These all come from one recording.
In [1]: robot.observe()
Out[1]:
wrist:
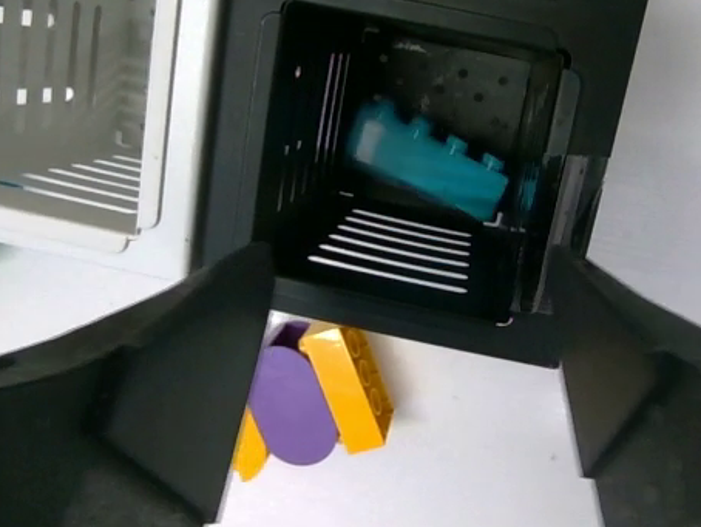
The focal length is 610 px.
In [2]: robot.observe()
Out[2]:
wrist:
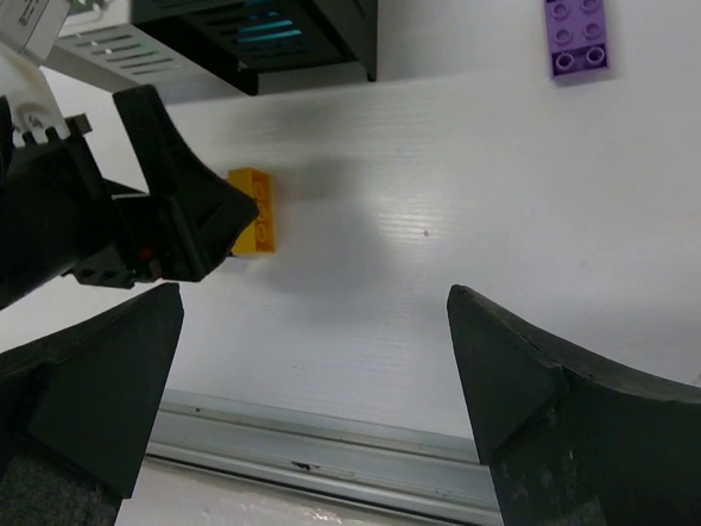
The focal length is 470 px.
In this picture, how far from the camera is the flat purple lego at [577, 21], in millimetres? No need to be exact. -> approx. 277 mm
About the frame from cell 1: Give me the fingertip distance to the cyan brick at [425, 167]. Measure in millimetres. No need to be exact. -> approx. 111 mm
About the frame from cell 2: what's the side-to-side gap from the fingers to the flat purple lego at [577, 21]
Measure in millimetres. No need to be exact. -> right: 153 mm
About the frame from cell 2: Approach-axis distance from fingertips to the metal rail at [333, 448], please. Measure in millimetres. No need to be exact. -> approx. 22 mm
